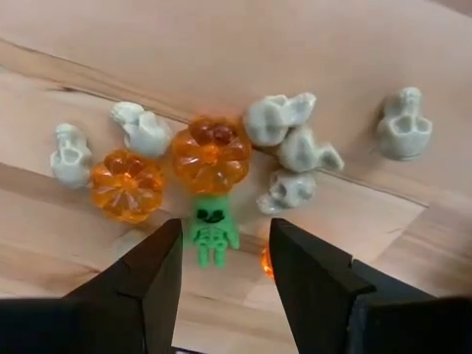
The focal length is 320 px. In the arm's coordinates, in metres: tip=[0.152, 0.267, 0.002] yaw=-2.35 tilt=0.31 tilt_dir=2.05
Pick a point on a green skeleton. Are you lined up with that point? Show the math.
Green skeleton: at (212, 225)
Where the gripper would land: (231, 230)
Gap right in the image ≈ -0.006 m
Gap up in the image ≈ 0.003 m
Image right, in the arm's axes = (cos(yaw), sin(yaw)) = (cos(-2.35), sin(-2.35)) = (-0.703, -0.711)
Image up, in the arm's axes = (-sin(yaw), cos(yaw)) = (0.711, -0.703)
Move = gap right × image right + gap up × image up = -0.006 × (-0.703, -0.711) + 0.003 × (0.711, -0.703) = (0.006, 0.002) m
Target = tip + move = (0.152, 0.267) + (0.006, 0.002) = (0.158, 0.269) m
Distance to move = √(0.006² + 0.002²) = 0.006 m
Lined up (within 0.02 m)? 0.006 < 0.02, so yes
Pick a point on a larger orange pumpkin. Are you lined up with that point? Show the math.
Larger orange pumpkin: at (210, 147)
Where the gripper would land: (231, 230)
Gap right in the image ≈ -0.008 m
Gap up in the image ≈ 0.033 m
Image right, in the arm's axes = (cos(yaw), sin(yaw)) = (cos(-2.35), sin(-2.35)) = (-0.703, -0.711)
Image up, in the arm's axes = (-sin(yaw), cos(yaw)) = (0.711, -0.703)
Move = gap right × image right + gap up × image up = -0.008 × (-0.703, -0.711) + 0.033 × (0.711, -0.703) = (0.029, -0.018) m
Target = tip + move = (0.152, 0.267) + (0.029, -0.018) = (0.181, 0.249) m
Distance to move = √(0.029² + (-0.018)²) = 0.034 m
Lined up (within 0.02 m)? 0.034 ≥ 0.02, so no
